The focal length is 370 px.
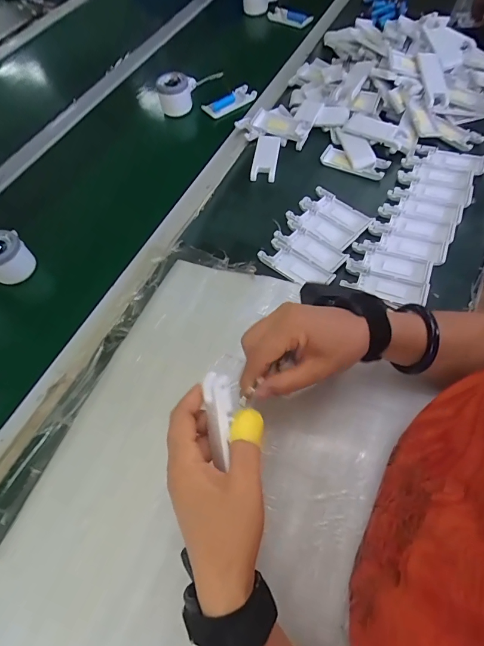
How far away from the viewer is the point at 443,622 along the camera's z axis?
0.21m

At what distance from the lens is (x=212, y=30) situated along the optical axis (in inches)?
38.76

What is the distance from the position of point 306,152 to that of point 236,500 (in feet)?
1.87

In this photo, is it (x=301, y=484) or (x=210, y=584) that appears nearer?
(x=210, y=584)

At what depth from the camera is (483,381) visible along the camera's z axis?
0.999ft

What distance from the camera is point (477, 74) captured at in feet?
2.16

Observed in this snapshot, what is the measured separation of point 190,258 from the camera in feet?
1.71

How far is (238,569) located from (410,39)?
0.82 meters

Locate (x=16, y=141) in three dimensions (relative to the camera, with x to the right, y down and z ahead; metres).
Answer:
(-0.635, -0.511, 1.039)

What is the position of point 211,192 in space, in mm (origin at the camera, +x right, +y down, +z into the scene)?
(-48, -204, 579)

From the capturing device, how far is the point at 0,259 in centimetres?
49.5

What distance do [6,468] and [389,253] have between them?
527 millimetres

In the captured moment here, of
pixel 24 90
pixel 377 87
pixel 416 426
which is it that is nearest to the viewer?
pixel 416 426

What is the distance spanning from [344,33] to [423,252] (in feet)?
1.71

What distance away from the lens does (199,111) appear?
687 mm

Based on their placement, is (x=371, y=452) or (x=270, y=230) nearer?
(x=371, y=452)

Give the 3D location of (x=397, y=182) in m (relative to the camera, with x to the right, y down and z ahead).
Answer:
(0.237, -0.214, 0.562)

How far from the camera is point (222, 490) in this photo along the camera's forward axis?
24.1 centimetres

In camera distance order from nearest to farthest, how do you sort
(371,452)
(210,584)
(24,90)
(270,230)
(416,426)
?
(210,584)
(416,426)
(371,452)
(270,230)
(24,90)

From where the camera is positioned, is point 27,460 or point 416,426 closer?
point 416,426

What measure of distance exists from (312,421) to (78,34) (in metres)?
1.11

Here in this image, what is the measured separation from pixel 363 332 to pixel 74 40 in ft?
3.63

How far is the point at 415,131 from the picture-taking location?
59.7cm
